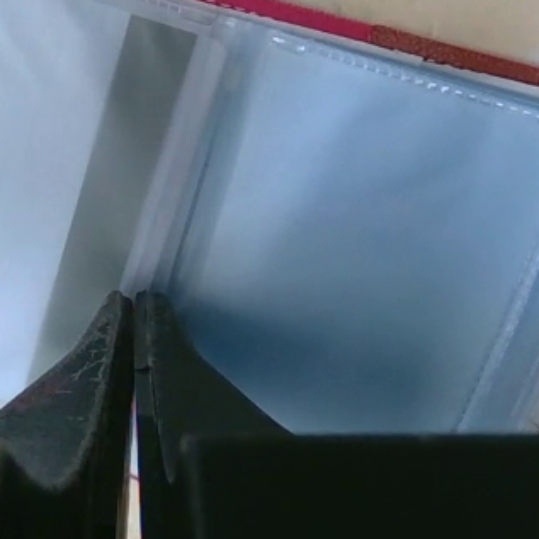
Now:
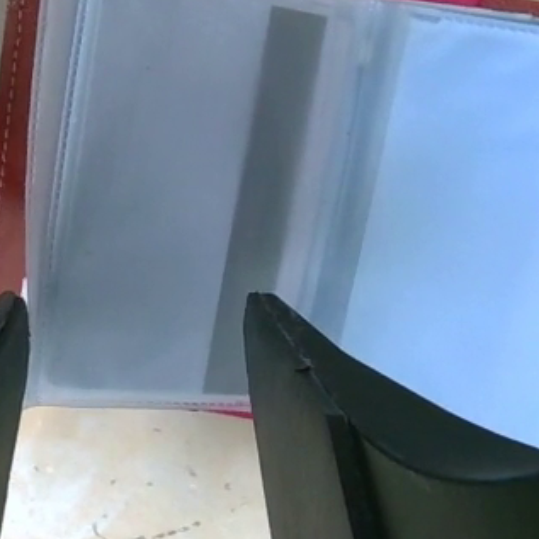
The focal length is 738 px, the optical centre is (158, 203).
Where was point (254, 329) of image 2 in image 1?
on the gripper
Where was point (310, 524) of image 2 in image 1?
on the gripper
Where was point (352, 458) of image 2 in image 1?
on the gripper
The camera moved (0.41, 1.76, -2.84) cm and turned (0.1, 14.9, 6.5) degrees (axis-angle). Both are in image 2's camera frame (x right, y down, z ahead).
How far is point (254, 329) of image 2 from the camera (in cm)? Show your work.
Same point in image 1: it moves with the camera, so can't triangulate
Depth by eye ≈ 13.6 cm
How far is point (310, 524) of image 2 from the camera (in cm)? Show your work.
Same point in image 1: it moves with the camera, so can't triangulate
Depth by eye ≈ 9.3 cm
